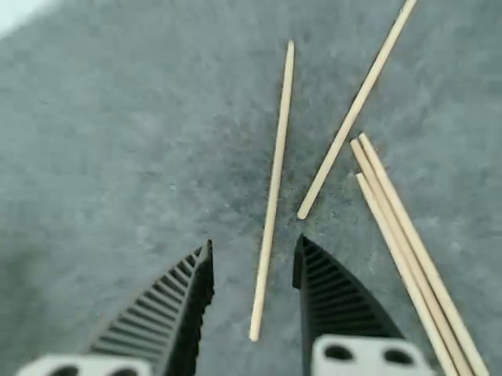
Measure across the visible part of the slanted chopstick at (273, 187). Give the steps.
True size: about 18.7 cm
Opposite edges: (253, 341), (293, 41)
Size in the image = sqrt((293 - 253)^2 + (341 - 41)^2) = 303 px
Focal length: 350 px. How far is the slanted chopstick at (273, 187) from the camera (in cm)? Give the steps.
Distance from the camera = focal length * true size / size in the image = 350 * 18.7 / 303 = 21.6 cm
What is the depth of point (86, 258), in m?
0.223
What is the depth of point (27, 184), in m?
0.240
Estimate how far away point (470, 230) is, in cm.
19.5
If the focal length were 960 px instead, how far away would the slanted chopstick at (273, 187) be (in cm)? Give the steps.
Distance from the camera = focal length * true size / size in the image = 960 * 18.7 / 303 = 59.2 cm
